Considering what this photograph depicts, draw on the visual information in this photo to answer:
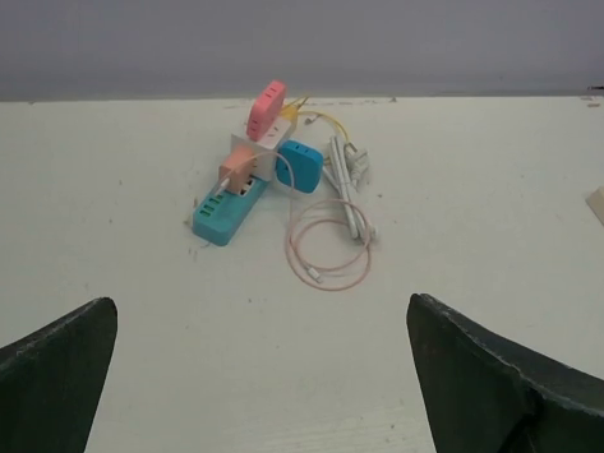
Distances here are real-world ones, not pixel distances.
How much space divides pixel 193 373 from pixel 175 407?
0.038 m

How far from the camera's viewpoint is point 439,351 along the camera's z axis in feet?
0.403

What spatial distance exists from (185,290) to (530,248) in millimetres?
471

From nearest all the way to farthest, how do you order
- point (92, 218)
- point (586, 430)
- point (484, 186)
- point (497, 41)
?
point (586, 430), point (92, 218), point (484, 186), point (497, 41)

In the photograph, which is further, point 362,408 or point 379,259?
point 379,259

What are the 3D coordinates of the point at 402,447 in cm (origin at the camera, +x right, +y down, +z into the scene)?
(10.3, 22.5, 51.1)

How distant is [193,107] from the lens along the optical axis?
0.747 m

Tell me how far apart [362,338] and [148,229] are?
0.289 metres

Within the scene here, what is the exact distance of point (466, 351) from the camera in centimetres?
10.6

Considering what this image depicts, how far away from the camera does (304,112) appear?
784 millimetres

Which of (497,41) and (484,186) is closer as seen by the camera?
(484,186)

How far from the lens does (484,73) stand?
889 millimetres

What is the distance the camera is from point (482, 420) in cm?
9.9

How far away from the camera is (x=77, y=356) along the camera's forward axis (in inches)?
4.60

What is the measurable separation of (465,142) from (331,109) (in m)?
0.223

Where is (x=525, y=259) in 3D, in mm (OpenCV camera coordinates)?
(304, 45, 683)

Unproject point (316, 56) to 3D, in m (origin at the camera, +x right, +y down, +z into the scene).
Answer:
(0.022, -0.269, 0.785)

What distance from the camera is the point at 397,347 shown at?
0.575m

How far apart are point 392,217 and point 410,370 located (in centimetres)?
21.4

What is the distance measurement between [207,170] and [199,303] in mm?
200

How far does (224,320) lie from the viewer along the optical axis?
0.557 meters

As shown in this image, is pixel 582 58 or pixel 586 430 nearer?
pixel 586 430

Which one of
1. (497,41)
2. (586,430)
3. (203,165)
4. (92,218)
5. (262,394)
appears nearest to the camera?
(586,430)
